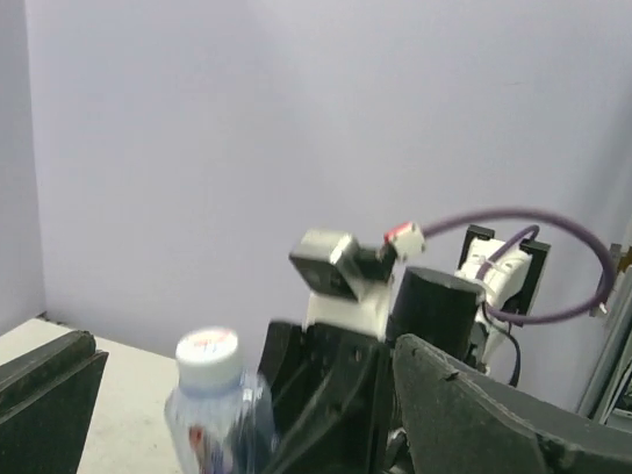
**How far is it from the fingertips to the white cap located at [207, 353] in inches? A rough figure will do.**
4

